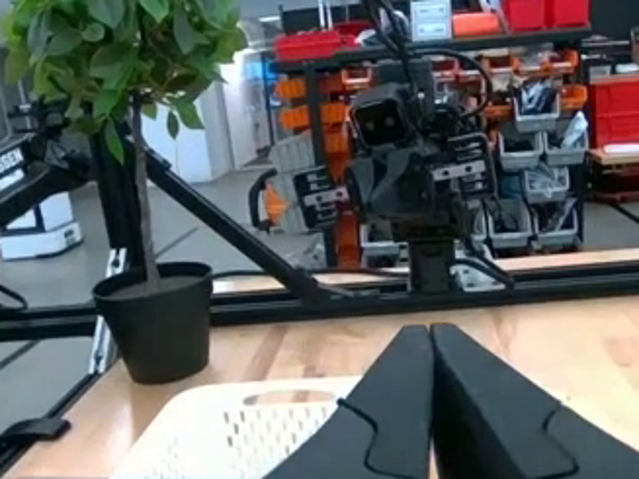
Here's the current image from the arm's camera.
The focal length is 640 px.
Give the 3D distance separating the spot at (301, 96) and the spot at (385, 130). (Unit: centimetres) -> Best guess: 194.9cm.
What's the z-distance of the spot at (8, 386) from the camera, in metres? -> About 2.489m.
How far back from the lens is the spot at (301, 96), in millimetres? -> It's about 2453mm away.
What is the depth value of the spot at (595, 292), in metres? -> I'd estimate 0.676m.
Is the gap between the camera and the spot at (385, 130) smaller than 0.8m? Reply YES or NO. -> YES
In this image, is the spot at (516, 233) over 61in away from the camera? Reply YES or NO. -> YES
